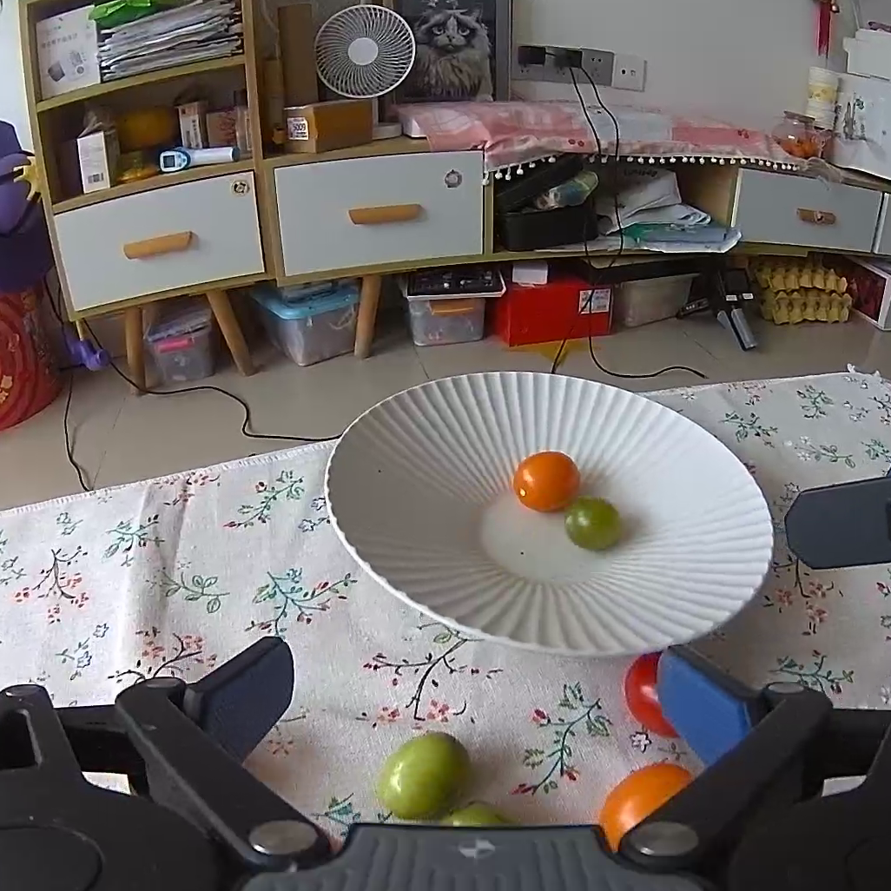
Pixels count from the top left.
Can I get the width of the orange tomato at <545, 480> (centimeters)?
3.4 centimeters
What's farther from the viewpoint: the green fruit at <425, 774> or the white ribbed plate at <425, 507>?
The white ribbed plate
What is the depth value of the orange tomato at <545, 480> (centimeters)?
32.1 centimeters
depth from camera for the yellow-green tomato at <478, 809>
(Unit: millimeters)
193 millimeters
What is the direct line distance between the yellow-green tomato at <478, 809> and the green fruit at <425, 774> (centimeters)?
2.2 centimeters
